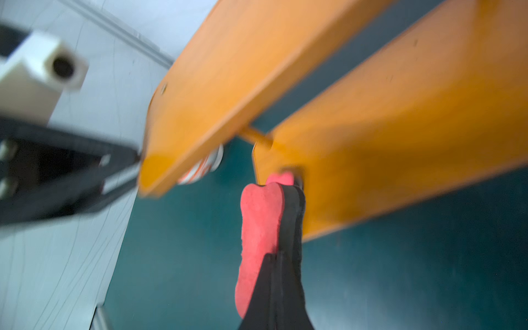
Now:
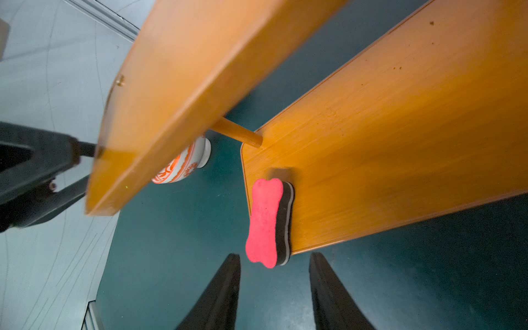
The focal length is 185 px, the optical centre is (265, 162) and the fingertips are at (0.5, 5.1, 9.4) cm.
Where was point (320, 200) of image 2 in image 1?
[325, 191]
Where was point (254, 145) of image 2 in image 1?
[265, 147]
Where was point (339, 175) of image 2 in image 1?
[340, 169]
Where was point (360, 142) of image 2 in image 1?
[358, 141]
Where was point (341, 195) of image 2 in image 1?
[343, 186]
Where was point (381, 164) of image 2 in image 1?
[376, 158]
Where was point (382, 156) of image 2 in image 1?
[377, 153]
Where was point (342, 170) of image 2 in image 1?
[343, 165]
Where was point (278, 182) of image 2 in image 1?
[289, 178]
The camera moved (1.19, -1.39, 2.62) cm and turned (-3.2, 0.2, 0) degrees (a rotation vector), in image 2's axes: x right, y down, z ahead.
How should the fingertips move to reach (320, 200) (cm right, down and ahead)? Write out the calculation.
Same point in image 1: (325, 191)
Lens distortion: small
Corrected for the turn = (325, 191) rotated by (3.2, -0.2, 0) degrees = (324, 180)
Parallax in y = 180 − 200 = -20 px
Pixels from centre = 180 − 162 = 18 px
Depth = (focal length × move down − pixels from centre × move ahead) ÷ parallax = (185 × (-1.39) − 18 × 2.62) ÷ (-20) = (-257.15 − 47.16) ÷ (-20) = -304.31 ÷ (-20) = 15.2 cm
Right of the camera ≈ 4.5 cm
Down from the camera ≈ 2.9 cm
Offset = (right, down, depth) − fingertips = (4.5, 2.9, 15.2) − (0.5, 5.1, 9.4) = (4.0, -2.2, 5.8) cm
Would the fingertips close on that exact spot? no
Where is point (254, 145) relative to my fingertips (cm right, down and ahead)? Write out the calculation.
Same point in image 1: (265, 147)
Lens distortion: small
Corrected for the turn = (265, 147) rotated by (3.2, -0.2, 0) degrees = (264, 137)
Parallax in x = 264 − 254 = 10 px
Pixels from centre = 264 − 265 = -1 px
Depth = (focal length × move right − pixels from centre × move ahead) ÷ parallax = (185 × 1.19 − (-1) × 2.62) ÷ 10 = (220.15 − (-2.62)) ÷ 10 = 222.77 ÷ 10 = 22.3 cm
Right of the camera ≈ -1.4 cm
Down from the camera ≈ -1.9 cm
Offset = (right, down, depth) − fingertips = (-1.4, -1.9, 22.3) − (0.5, 5.1, 9.4) = (-1.9, -7.0, 12.9) cm
Would the fingertips close on that exact spot? no
